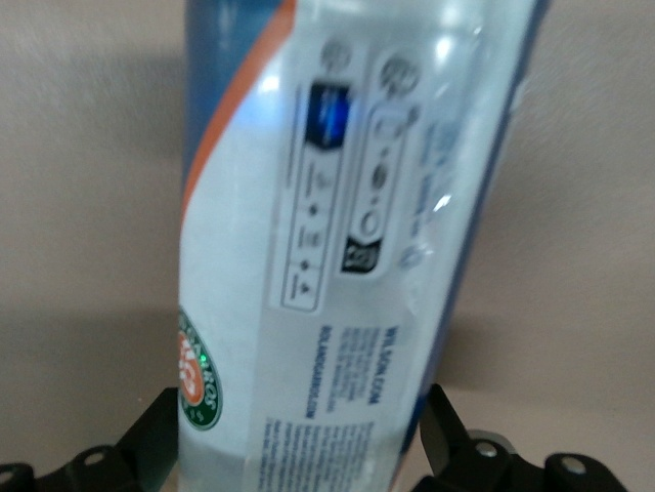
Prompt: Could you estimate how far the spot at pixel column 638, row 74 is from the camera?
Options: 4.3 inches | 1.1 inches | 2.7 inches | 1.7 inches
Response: 4.3 inches

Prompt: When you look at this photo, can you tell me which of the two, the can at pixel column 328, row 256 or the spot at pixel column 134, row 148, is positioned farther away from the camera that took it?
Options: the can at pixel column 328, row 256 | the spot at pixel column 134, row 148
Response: the spot at pixel column 134, row 148

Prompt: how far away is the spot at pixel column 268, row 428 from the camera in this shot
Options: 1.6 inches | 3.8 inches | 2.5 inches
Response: 3.8 inches

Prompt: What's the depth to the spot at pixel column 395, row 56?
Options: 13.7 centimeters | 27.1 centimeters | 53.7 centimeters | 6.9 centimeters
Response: 6.9 centimeters

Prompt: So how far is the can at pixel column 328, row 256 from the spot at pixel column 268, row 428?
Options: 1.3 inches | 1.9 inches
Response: 1.9 inches

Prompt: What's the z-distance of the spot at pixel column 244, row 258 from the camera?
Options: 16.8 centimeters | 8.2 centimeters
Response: 8.2 centimeters

